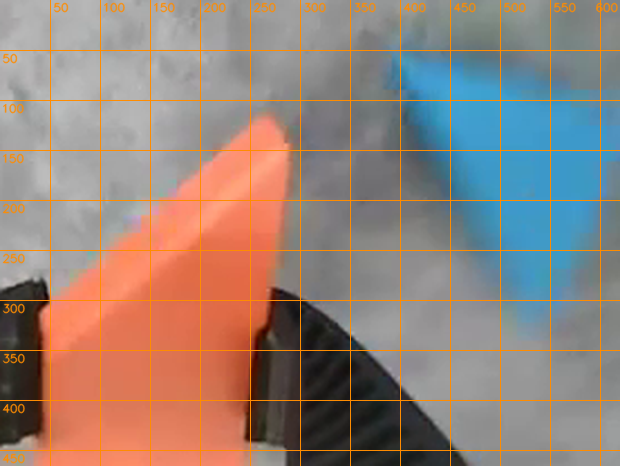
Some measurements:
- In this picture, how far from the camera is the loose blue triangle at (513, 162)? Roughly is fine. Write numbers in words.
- Fifteen centimetres
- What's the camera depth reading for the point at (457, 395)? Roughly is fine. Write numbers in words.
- Seventeen centimetres
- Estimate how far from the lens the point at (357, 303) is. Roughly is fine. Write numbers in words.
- Sixteen centimetres
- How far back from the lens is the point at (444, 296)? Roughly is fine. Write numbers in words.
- Sixteen centimetres
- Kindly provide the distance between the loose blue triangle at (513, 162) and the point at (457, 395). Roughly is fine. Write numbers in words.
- Four centimetres
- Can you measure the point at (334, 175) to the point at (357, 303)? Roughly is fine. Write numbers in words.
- Two centimetres
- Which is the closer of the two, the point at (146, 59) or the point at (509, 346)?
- The point at (146, 59)
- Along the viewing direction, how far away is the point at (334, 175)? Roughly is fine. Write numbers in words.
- Fifteen centimetres
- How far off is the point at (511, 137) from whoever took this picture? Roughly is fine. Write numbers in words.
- Fifteen centimetres
